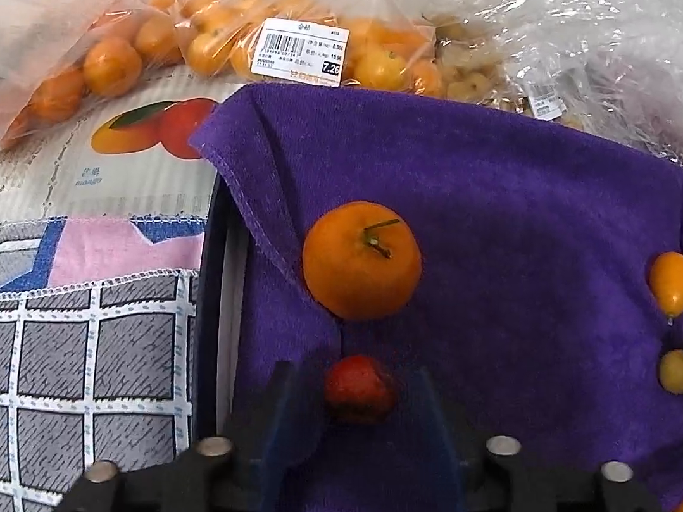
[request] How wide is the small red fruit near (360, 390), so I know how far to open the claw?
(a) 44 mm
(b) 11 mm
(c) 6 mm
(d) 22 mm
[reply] d
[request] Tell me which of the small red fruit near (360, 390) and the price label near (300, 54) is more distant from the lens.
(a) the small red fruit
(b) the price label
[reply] b
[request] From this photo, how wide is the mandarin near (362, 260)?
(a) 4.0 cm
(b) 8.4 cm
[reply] a
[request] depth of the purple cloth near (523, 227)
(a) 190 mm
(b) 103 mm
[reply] a
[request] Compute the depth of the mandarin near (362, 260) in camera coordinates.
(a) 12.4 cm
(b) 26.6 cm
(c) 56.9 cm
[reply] a
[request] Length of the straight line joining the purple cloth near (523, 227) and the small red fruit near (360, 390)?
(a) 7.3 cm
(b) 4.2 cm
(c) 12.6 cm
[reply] c
